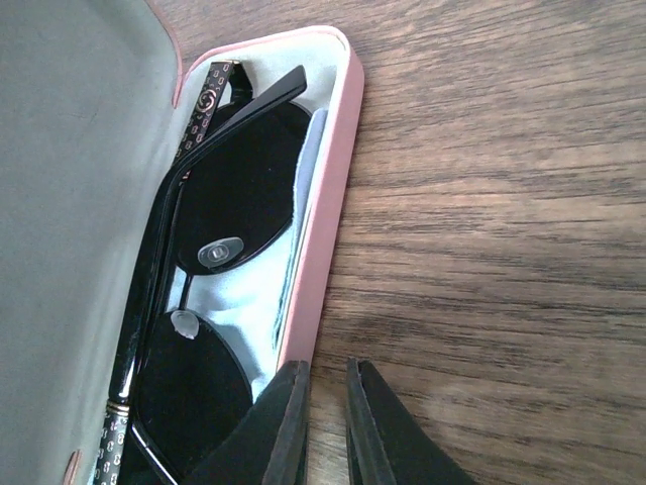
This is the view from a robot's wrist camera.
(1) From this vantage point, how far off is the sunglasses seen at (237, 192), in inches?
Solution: 4.7
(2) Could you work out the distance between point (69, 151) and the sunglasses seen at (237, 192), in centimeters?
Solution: 4.8
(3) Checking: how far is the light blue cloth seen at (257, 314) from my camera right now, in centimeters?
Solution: 11.4
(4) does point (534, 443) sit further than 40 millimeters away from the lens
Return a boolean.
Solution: True
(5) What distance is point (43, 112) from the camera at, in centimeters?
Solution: 10.3
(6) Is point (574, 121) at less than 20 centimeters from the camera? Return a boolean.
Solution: True
